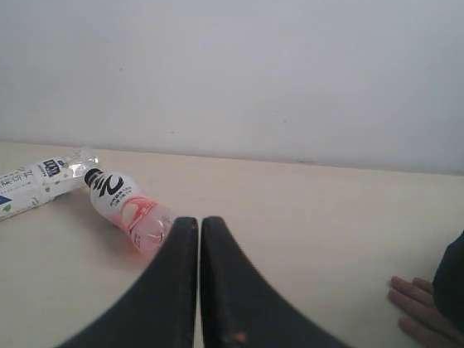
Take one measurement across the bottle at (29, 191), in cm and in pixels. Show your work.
Physical size ≈ 6.4 cm
Edge pixels: (20, 167), (35, 207)
Size in the image = √((35 - 20)² + (207 - 167)²) = 43 px
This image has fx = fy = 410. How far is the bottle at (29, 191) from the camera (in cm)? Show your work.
Distance = focal length · physical size / size in the image = 410 · 6.4 / 43 = 61.0 cm
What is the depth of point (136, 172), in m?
0.740
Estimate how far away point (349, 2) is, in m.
0.641
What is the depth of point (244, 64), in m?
0.707
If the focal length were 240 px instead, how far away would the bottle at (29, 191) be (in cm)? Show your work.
Distance = focal length · physical size / size in the image = 240 · 6.4 / 43 = 35.7 cm
